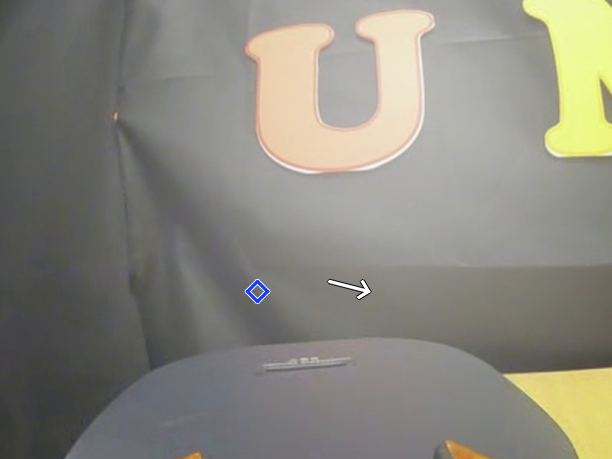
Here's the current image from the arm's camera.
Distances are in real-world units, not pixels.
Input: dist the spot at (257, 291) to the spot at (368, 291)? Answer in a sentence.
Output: It's about 0.181 m.
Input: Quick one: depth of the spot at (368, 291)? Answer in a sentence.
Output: The depth is 0.665 m.
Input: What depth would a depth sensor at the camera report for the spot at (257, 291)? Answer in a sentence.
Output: It's about 0.739 m away.
